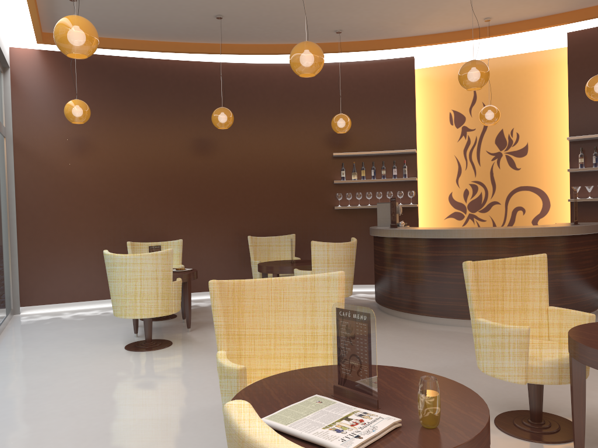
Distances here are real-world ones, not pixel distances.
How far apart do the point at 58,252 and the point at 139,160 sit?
5.91 feet

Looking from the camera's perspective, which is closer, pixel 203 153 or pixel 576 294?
pixel 576 294

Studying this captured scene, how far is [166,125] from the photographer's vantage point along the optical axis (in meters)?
8.14

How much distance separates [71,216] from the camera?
7.65 m

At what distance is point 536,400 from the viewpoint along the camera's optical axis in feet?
10.1

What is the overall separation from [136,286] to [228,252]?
11.4 feet

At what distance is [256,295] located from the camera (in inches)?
109

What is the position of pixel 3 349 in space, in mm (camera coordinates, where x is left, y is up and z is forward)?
(3084, -1309, 5410)

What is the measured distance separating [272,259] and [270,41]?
11.1 feet

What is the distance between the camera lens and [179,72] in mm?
8182

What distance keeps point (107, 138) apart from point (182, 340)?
3.79 meters

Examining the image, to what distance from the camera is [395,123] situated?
846 cm

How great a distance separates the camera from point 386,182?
851 cm

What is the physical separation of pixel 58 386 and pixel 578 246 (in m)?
5.41

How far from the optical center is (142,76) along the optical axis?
26.3 feet

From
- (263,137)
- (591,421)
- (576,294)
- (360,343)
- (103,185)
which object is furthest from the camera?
(263,137)

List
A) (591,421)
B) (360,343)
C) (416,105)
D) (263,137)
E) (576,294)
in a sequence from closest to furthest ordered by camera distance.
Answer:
(360,343), (591,421), (576,294), (263,137), (416,105)

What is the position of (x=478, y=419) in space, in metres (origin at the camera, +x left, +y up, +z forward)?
(-0.56, -0.61, 1.60)

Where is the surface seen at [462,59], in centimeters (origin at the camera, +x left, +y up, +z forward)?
(-279, 282, 886)

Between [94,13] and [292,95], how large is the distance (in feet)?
10.5

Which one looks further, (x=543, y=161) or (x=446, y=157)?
(x=446, y=157)

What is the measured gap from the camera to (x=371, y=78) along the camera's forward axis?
8.51 meters
